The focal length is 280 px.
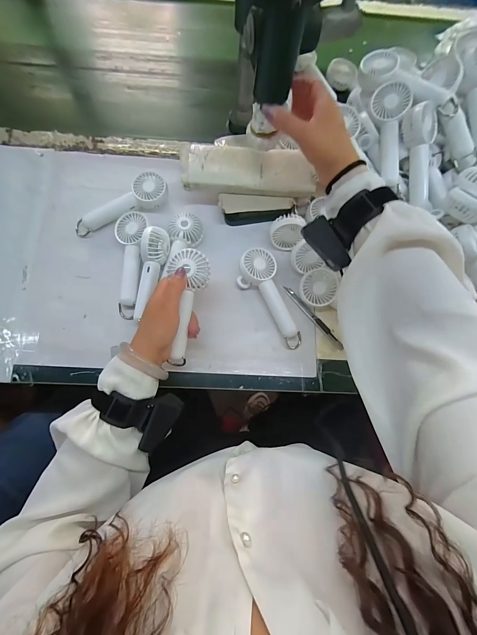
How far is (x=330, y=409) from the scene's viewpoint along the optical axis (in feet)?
2.18

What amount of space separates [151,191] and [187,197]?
6.4 cm

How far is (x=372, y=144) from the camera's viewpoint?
0.46m

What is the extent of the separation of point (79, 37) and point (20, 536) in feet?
3.31

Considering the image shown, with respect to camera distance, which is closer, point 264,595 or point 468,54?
point 264,595

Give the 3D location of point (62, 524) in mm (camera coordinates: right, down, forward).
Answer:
(-167, 197, 250)

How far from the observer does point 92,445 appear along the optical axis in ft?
0.94

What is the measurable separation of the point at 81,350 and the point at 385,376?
417 mm

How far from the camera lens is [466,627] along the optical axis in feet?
0.46

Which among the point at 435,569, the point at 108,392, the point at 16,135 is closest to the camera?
the point at 435,569

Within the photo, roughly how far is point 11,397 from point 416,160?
1.26 meters

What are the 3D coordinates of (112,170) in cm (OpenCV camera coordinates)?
(-22.7, -26.5, 49.8)

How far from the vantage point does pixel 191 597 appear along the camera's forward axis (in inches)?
6.61

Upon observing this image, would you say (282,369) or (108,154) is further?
(108,154)

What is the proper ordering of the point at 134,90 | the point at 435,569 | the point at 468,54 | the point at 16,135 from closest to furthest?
the point at 435,569, the point at 468,54, the point at 16,135, the point at 134,90

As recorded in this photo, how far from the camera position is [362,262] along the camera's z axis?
306mm

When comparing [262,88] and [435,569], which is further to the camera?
[262,88]

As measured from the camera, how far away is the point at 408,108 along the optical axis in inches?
16.92

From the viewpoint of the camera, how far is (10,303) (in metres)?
0.42

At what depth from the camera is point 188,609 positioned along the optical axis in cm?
16.1

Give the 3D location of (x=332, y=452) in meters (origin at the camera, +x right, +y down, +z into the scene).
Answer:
(0.219, 0.315, 0.640)

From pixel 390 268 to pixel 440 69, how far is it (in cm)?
38.5

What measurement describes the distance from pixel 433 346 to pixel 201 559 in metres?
0.28
